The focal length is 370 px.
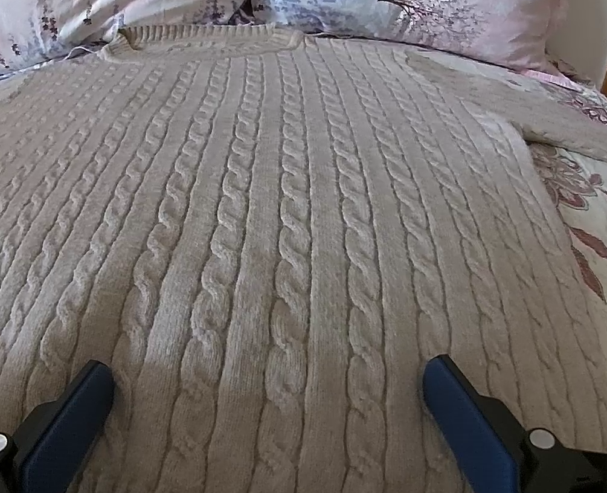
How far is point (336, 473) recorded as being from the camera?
89 mm

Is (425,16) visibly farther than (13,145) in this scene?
Yes

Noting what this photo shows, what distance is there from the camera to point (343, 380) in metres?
0.11

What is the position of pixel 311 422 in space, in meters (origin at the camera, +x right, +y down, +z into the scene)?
(0.003, 0.050, 0.099)

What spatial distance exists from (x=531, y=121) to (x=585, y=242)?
15.6cm

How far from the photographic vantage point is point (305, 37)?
0.35 metres

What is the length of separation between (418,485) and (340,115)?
208 millimetres

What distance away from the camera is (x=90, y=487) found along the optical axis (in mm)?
77

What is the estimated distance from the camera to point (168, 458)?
3.45 inches

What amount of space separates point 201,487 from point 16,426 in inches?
2.52

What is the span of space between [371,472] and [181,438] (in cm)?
5.5

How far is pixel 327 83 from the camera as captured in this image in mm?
270

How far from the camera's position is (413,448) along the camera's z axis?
0.309 feet

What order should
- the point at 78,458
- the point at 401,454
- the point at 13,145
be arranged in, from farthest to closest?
the point at 13,145 → the point at 401,454 → the point at 78,458

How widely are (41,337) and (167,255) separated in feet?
0.19

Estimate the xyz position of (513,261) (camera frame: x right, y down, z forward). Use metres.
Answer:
(0.094, 0.006, 0.147)

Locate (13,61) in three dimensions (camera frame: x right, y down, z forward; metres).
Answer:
(-0.376, -0.253, 0.336)

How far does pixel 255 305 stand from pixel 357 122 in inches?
5.79

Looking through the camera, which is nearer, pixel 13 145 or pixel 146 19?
pixel 13 145

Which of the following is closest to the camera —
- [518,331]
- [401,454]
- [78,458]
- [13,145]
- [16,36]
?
[78,458]

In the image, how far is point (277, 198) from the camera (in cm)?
16.5

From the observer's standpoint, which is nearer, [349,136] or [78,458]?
[78,458]

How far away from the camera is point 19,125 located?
22.9cm
